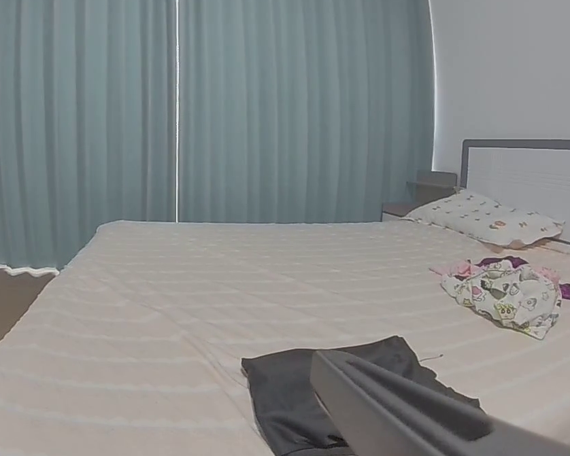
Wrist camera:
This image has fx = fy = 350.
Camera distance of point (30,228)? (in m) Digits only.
1.72

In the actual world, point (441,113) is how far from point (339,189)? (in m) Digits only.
0.85

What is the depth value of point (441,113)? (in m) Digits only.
2.29

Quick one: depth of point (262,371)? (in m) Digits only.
0.54

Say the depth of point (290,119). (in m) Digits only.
2.07

